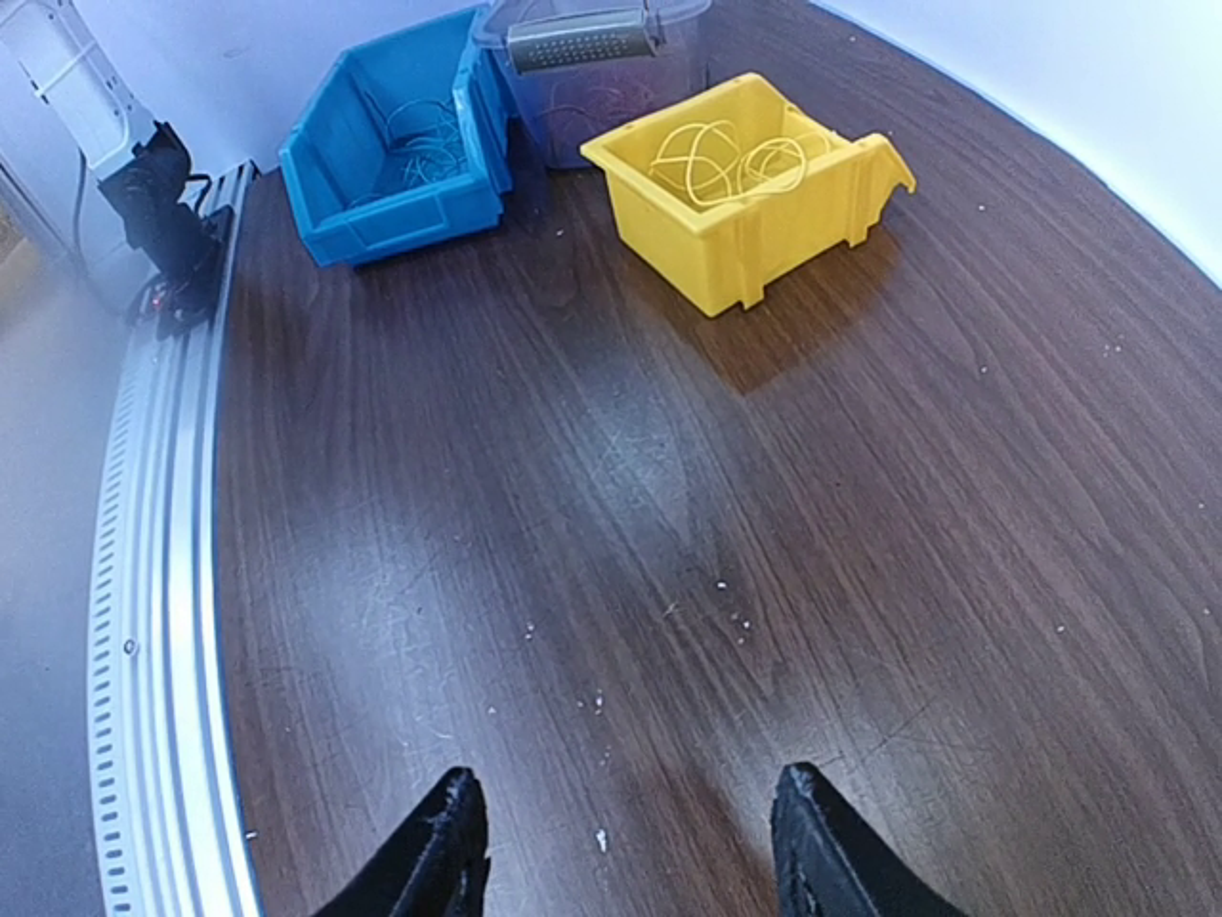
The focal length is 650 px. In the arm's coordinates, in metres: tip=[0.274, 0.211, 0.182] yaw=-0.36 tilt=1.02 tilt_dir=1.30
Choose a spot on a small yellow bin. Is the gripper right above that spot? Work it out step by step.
Small yellow bin: at (715, 249)
Spot straight below the gripper: (697, 825)
Offset right in the image ≈ 0.033 m
Offset up in the image ≈ 0.262 m
Image right, in the arm's axes = (cos(yaw), sin(yaw)) = (cos(-0.36), sin(-0.36)) = (0.936, -0.352)
Image up, in the arm's axes = (-sin(yaw), cos(yaw)) = (0.352, 0.936)
Move = offset right · image right + offset up · image up = 0.033 · (0.936, -0.352) + 0.262 · (0.352, 0.936) = (0.123, 0.234) m
Goal = tip + move = (0.274, 0.211) + (0.123, 0.234) = (0.397, 0.445) m
Distance to move = √(0.123² + 0.234²) = 0.264 m
Lined up (within 0.02 m)? 0.264 ≥ 0.02, so no
